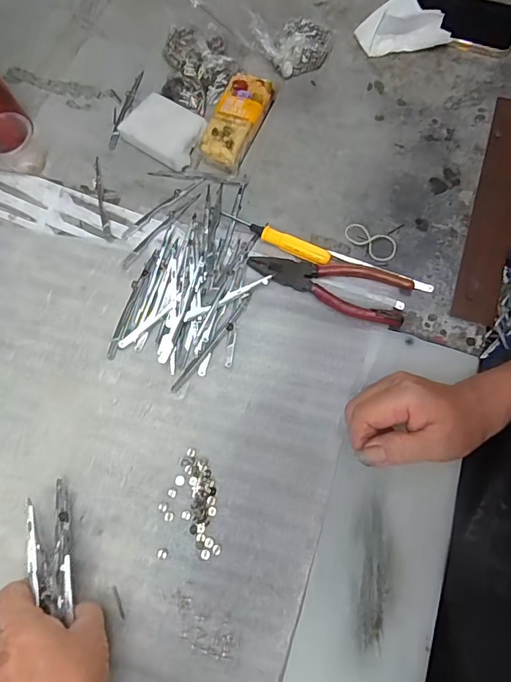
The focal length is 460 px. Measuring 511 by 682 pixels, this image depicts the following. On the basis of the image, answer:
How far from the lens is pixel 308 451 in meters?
0.384

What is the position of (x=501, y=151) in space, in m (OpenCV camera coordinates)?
(0.247, -0.192, 0.436)

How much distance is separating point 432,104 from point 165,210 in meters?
0.303

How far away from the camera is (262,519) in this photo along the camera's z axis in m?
0.380

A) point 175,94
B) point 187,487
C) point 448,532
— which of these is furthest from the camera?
point 175,94

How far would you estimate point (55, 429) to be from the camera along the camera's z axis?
413 millimetres

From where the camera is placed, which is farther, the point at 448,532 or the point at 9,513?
the point at 9,513

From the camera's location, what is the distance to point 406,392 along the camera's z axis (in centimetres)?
31.3

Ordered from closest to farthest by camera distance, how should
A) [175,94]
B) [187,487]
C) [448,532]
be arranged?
[448,532] → [187,487] → [175,94]

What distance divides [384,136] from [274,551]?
405mm

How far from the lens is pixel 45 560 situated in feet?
1.211

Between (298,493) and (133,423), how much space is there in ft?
0.499

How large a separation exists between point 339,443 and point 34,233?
1.176 ft

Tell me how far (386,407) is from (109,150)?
15.47 inches

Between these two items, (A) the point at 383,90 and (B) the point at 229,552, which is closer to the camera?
(B) the point at 229,552

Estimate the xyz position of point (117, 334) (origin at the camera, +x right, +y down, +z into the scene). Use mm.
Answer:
(-125, -9, 425)

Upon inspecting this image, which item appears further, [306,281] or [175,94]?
[175,94]

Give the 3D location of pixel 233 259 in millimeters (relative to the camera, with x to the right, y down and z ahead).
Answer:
(-20, -79, 429)

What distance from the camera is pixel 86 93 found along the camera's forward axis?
505mm

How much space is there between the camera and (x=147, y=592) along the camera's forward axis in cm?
37.5

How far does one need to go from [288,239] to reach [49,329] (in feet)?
0.783

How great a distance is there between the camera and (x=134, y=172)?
0.478m

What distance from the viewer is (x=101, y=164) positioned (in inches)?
18.91
